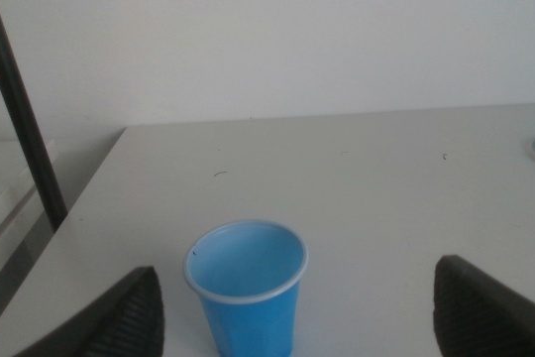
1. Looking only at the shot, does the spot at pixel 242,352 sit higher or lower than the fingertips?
lower
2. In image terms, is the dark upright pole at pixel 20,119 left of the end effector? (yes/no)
yes
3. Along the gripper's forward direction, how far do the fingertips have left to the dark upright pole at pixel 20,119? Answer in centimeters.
29.5
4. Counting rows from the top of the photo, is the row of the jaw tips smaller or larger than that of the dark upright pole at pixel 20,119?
larger
